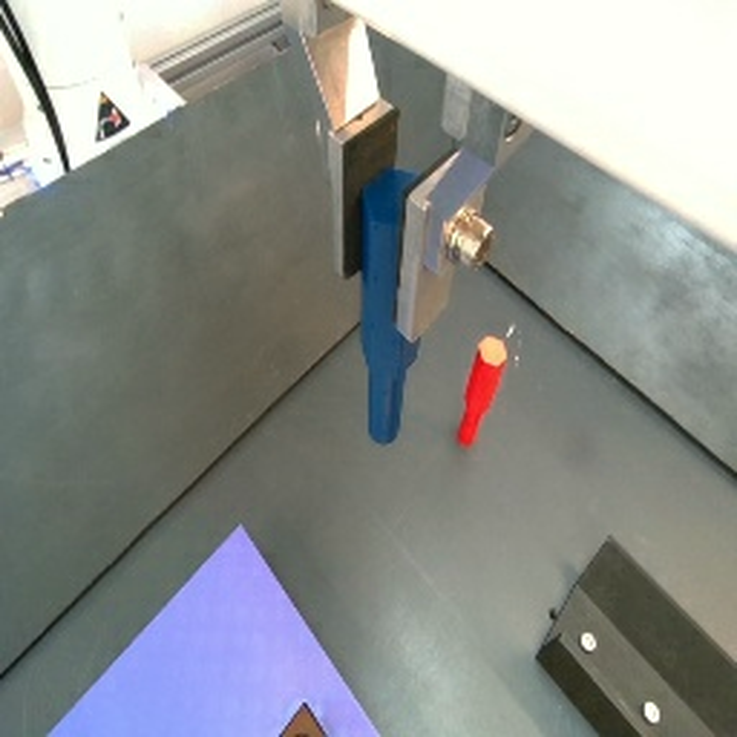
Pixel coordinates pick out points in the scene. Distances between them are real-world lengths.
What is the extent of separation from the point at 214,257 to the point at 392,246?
0.960ft

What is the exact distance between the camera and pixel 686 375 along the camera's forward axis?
1.414 ft

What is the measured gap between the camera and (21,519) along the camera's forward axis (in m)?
0.325

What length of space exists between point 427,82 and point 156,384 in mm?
382

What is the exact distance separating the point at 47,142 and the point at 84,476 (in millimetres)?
283

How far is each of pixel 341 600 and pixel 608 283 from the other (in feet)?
1.168

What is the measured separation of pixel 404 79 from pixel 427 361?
237mm

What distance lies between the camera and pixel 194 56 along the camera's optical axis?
0.794 meters

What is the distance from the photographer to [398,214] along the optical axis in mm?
135

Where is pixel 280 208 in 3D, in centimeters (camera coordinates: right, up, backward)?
(-7.4, 11.5, -42.5)

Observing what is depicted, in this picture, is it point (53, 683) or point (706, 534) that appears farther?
point (706, 534)

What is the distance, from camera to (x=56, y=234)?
1.078ft

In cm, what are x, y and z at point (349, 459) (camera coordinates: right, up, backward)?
(-0.9, -6.0, -41.6)

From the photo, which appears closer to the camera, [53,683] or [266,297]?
[53,683]

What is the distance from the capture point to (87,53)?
0.404 meters

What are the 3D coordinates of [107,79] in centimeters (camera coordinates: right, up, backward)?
(-24.2, 21.1, -42.9)

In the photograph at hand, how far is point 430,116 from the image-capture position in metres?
0.519

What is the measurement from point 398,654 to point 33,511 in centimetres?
28.4

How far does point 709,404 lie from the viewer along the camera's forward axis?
0.422 m

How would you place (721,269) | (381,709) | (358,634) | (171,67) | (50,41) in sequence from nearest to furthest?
(381,709) → (358,634) → (50,41) → (721,269) → (171,67)

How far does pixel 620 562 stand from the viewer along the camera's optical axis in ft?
1.132

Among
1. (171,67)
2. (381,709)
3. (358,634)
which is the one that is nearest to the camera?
(381,709)

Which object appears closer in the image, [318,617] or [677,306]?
[318,617]
